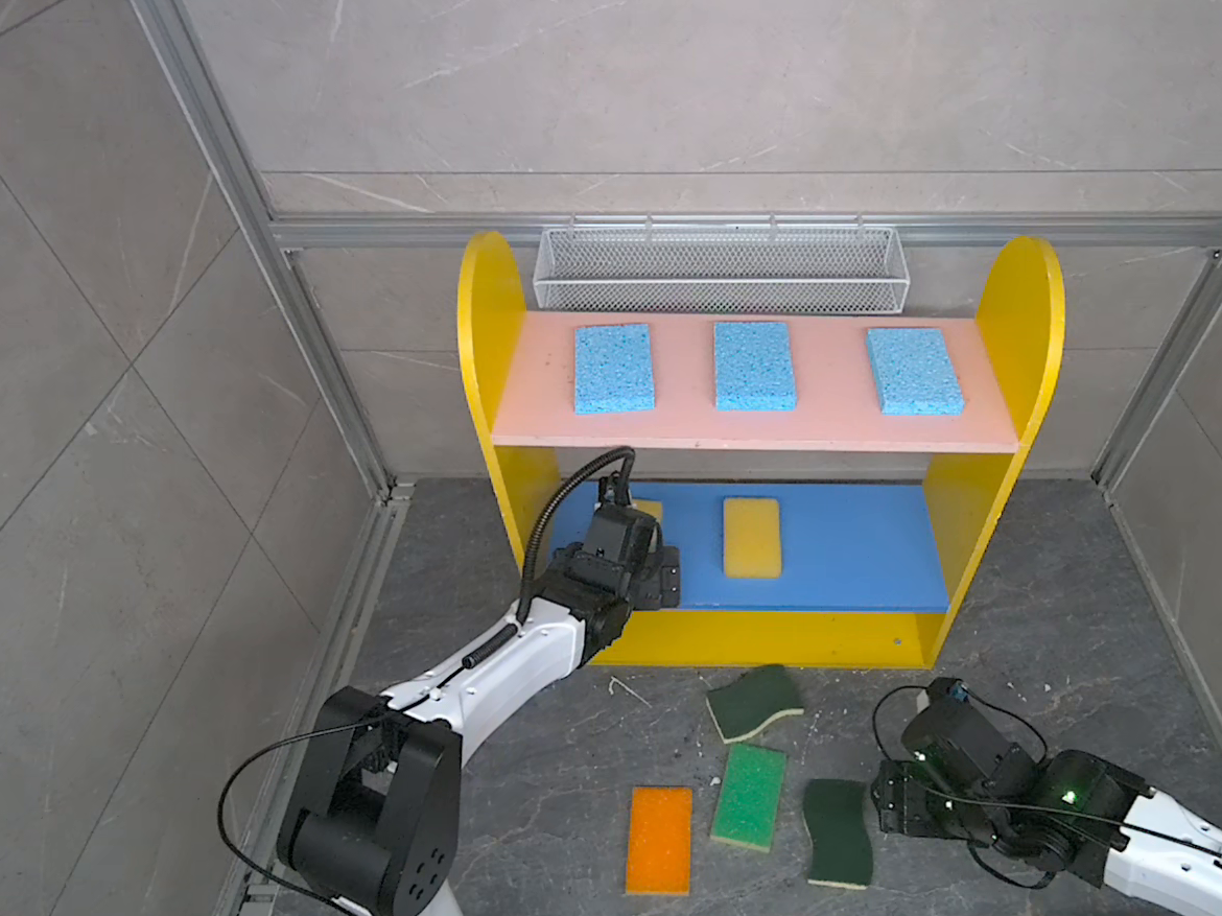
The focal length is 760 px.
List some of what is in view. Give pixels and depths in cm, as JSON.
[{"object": "yellow rectangular sponge", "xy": [752, 532], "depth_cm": 94.9}, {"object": "yellow shelf unit", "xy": [827, 496], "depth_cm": 99.0}, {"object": "orange sponge", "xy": [659, 824], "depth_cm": 86.2}, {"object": "blue lower shelf board", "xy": [844, 546], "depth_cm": 94.7}, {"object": "bright green sponge", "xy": [746, 809], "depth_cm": 87.1}]
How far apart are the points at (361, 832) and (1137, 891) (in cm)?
51.5
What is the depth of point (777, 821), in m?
0.876
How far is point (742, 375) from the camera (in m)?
0.734
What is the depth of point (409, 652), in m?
1.029
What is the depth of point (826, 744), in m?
0.942
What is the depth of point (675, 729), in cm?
95.2
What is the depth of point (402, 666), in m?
1.018
